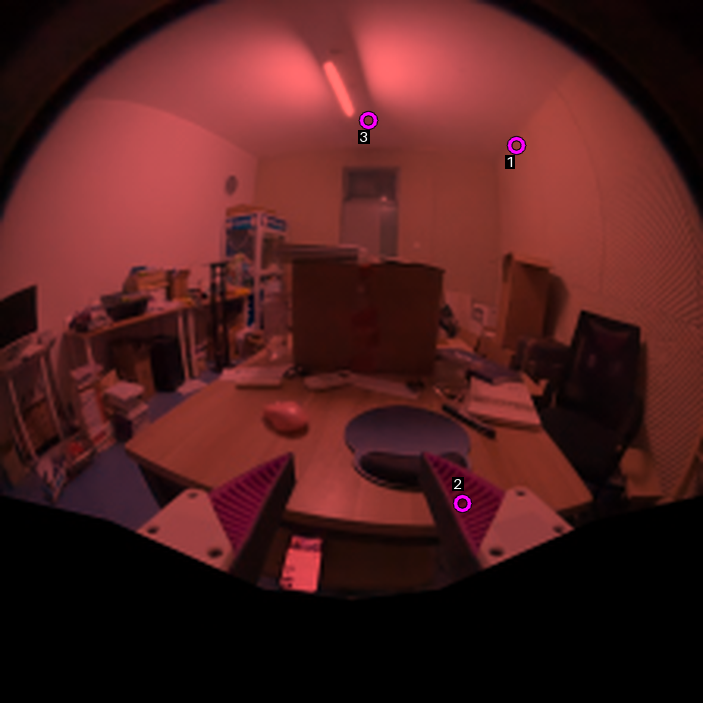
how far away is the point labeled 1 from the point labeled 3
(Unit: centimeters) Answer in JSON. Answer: {"result_cm": 192}
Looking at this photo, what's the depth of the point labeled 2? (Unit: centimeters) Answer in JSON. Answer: {"result_cm": 9}
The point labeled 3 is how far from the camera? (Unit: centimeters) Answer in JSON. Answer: {"result_cm": 258}
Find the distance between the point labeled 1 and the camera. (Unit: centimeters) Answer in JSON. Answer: {"result_cm": 215}
